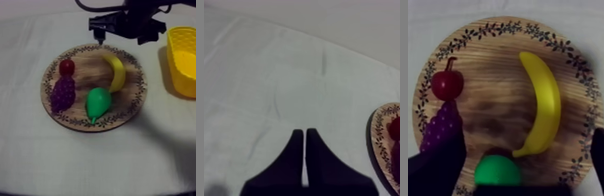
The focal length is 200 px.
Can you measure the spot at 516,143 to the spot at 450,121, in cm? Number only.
10.1
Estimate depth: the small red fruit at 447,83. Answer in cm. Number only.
27.8
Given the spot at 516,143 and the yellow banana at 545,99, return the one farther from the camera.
spot at 516,143
